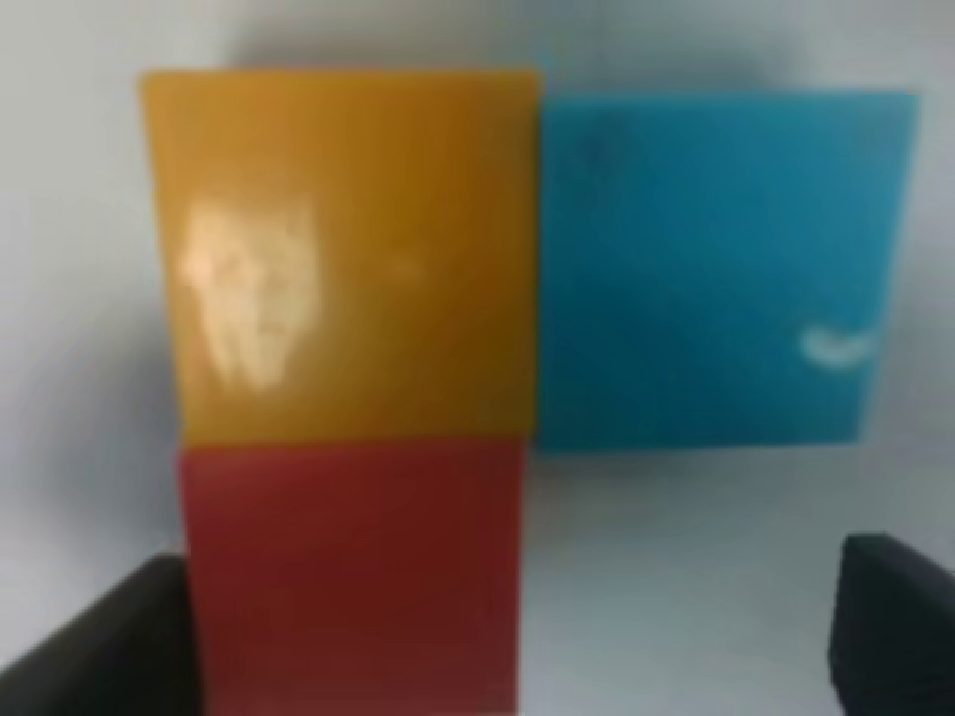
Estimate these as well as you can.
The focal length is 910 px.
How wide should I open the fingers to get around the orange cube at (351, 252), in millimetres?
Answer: 40 mm
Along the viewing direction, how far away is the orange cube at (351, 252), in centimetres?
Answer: 9.9 cm
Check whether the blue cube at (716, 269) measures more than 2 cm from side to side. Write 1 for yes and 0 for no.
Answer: 1
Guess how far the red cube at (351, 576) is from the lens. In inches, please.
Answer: 4.3 in
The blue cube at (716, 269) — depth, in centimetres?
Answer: 10.3 cm
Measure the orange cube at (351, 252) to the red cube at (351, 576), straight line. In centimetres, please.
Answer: 3.9 cm
